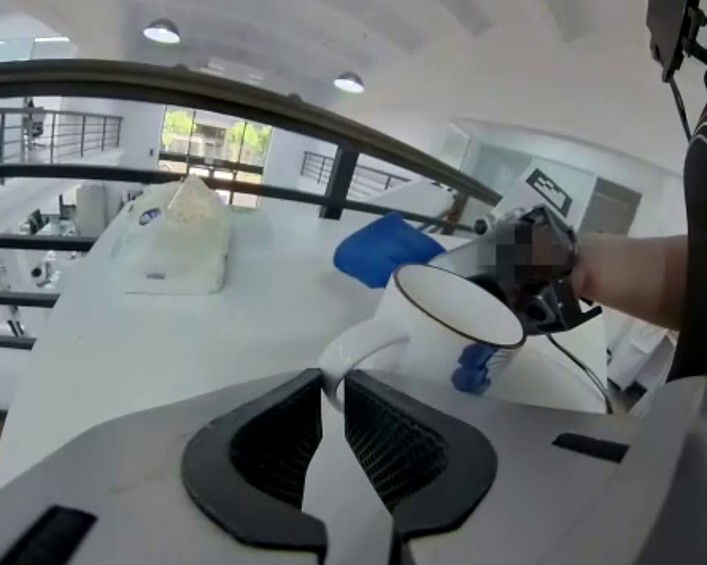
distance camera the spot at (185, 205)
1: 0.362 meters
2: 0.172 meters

2

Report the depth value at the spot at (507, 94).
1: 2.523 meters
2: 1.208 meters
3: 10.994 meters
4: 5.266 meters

1

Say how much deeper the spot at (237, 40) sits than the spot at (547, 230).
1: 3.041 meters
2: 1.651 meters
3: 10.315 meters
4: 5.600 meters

1

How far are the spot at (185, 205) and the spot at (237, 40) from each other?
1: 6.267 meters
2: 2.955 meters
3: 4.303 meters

1

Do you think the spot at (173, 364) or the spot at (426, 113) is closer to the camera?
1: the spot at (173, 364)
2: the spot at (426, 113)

1

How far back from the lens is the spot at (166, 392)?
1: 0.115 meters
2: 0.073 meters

1

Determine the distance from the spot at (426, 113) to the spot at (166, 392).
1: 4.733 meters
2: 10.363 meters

1

